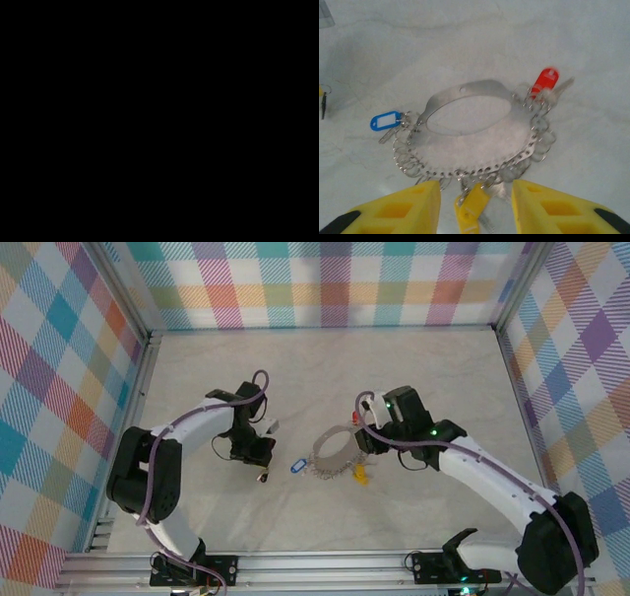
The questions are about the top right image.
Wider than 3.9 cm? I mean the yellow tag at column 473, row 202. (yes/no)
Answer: No.
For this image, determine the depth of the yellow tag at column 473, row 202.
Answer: Around 21.3 cm.
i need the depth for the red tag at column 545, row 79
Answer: Estimated at 23.9 cm.
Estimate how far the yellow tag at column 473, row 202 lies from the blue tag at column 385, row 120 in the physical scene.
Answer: Straight line: 16.2 cm.
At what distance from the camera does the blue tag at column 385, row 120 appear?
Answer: Estimated at 26.7 cm.
